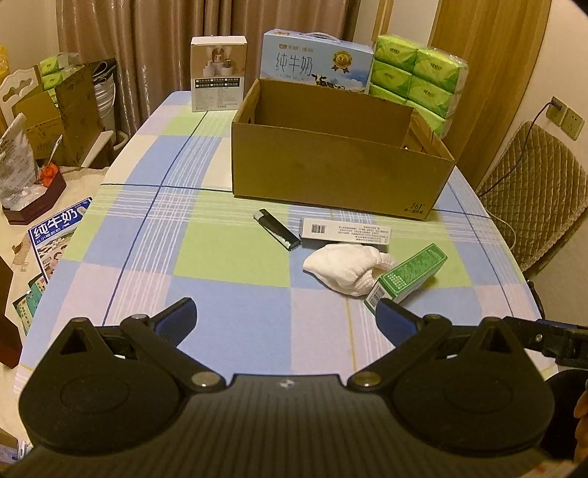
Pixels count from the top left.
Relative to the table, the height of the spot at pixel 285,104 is 8 centimetres.
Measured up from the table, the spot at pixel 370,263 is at 5 centimetres.
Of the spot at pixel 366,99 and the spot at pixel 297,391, the spot at pixel 366,99 is lower.
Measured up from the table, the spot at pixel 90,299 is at 0 centimetres.
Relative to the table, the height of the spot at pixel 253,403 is 22 centimetres.
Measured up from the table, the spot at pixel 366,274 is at 4 centimetres.
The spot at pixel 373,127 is 6 centimetres above the table.
